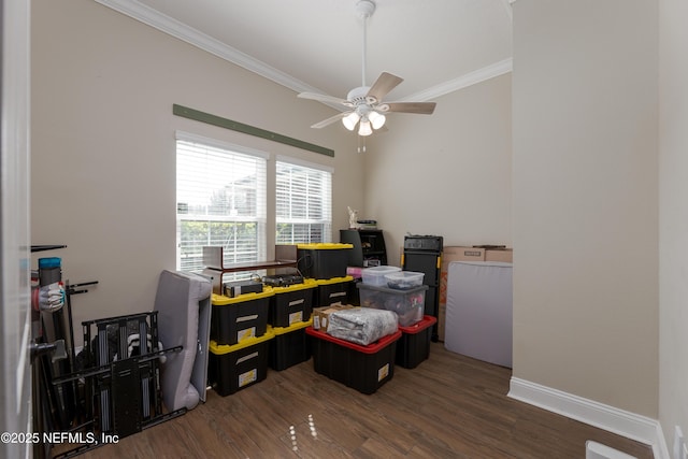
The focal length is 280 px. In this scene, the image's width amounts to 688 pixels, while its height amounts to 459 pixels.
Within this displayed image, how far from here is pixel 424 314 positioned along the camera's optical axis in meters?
3.30

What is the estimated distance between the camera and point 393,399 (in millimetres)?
2186

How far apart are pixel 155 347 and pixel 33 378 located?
0.82m

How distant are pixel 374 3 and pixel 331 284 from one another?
105 inches

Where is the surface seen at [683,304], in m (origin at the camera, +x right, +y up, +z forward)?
(1.56, -0.35, 1.28)

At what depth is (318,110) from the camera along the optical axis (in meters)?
3.92

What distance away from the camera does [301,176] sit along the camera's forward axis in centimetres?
377

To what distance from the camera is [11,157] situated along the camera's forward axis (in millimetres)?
382

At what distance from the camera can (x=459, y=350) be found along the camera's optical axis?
3.03 m

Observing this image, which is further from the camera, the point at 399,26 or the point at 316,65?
the point at 316,65

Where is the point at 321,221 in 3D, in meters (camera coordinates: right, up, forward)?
(-0.32, 0.11, 4.04)

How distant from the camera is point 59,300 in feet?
5.35

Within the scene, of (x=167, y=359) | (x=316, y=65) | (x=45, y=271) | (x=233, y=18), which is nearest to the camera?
(x=45, y=271)

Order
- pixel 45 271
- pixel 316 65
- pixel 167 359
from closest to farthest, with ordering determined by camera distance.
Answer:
pixel 45 271, pixel 167 359, pixel 316 65

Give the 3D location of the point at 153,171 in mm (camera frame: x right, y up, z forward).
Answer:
(-1694, 515, 2484)

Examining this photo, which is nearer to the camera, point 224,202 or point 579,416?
point 579,416

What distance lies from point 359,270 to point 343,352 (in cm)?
134

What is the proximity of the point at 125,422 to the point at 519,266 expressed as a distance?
2989 mm

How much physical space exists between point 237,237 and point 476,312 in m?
2.73

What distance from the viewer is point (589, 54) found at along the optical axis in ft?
6.43

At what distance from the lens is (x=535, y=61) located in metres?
2.18

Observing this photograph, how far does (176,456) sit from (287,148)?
3.03 meters

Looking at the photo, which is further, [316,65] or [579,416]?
[316,65]
